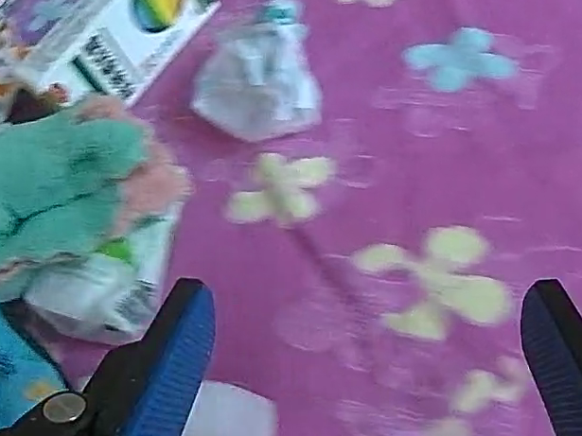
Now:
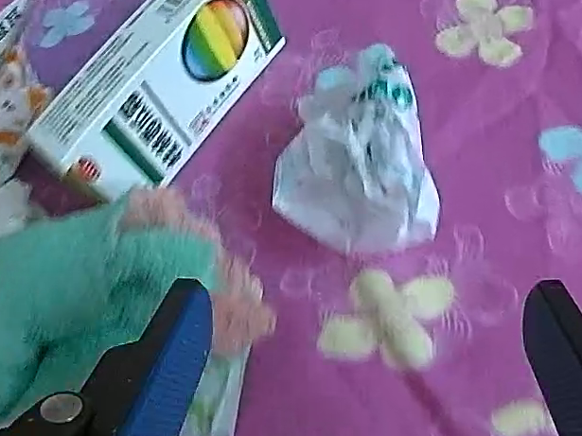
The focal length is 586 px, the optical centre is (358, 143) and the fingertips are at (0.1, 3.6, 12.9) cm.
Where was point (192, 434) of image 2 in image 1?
[124, 279]
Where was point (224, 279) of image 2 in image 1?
[151, 156]
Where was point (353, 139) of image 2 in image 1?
[252, 54]
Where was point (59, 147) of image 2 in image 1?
[36, 74]
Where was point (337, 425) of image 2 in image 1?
[237, 271]
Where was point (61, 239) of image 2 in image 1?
[33, 132]
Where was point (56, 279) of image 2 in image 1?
[27, 158]
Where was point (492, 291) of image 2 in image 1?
[362, 164]
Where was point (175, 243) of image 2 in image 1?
[117, 127]
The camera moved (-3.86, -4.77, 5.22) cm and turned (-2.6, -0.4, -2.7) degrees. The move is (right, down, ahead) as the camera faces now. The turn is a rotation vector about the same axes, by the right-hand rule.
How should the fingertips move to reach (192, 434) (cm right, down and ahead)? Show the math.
Match in image 1: (124, 279)
Lens distortion: too large to triangulate
Depth by eye ≈ 15.0 cm
Right of the camera ≈ -4.8 cm
Down from the camera ≈ 8.4 cm
Offset = (right, down, depth) - fingertips = (-4.8, 8.4, 15.0) - (0.1, 3.6, 12.9) = (-4.9, 4.8, 2.1) cm
Between the fingers? no
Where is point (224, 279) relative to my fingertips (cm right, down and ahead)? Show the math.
Match in image 1: (151, 156)
Lens distortion: small
Corrected for the turn = (151, 156) rotated by (2.6, 0.4, 2.7) degrees = (156, 120)
Shift in y = 120 - 279 = -159 px
Pixels from centre = 120 - 143 = -23 px
Depth = (focal length · move down - pixels from centre · move ahead) / shift = (586 · (-4.77) - (-23) · 5.22) / (-159) = (-2795.22 - (-120.06)) / (-159) = -2675.16 / (-159) = 16.8 cm
Right of the camera ≈ -4.0 cm
Down from the camera ≈ 4.1 cm
Offset = (right, down, depth) - fingertips = (-4.0, 4.1, 16.8) - (0.1, 3.6, 12.9) = (-4.1, 0.5, 3.9) cm
Between the fingers? no
